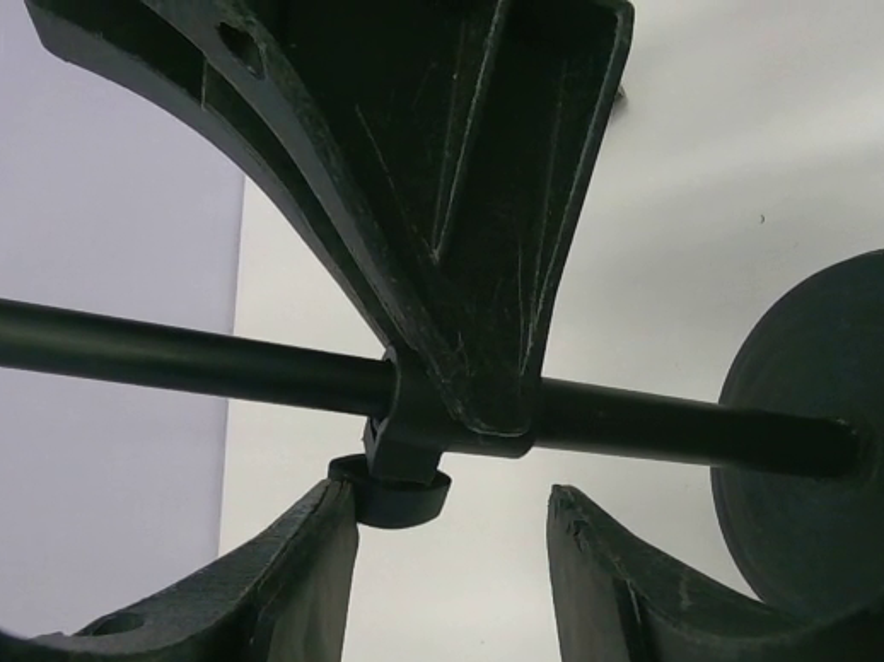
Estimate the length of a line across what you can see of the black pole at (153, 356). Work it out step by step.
Physical size ≈ 1.1 cm
Edges: (149, 386), (158, 325)
Size in pixels = sqrt((158 - 149)^2 + (386 - 325)^2) = 62 px
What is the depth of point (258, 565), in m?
0.09
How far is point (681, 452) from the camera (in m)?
0.15
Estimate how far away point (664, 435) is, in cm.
14.9
